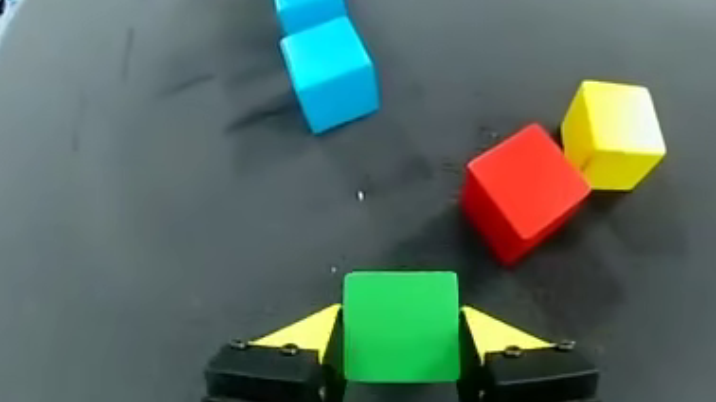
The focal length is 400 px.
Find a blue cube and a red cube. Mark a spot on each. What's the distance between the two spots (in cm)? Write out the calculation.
Blue cube: pixel (330, 65), depth ≈ 14.2 cm
Red cube: pixel (523, 188), depth ≈ 11.6 cm
Difference in the image plane ≈ 7.6 cm
Depth difference = 14.2 - 11.6 = 2.6 cm
Distance = √(difference in the image plane² + depth difference²) = √(7.6² + 2.6²) = 8.0 cm
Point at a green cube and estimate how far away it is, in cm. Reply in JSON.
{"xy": [402, 313], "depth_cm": 9.7}
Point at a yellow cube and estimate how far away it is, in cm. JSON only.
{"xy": [612, 131], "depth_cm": 12.3}
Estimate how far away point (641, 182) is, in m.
0.146
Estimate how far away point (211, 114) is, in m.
0.172
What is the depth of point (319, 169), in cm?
15.6
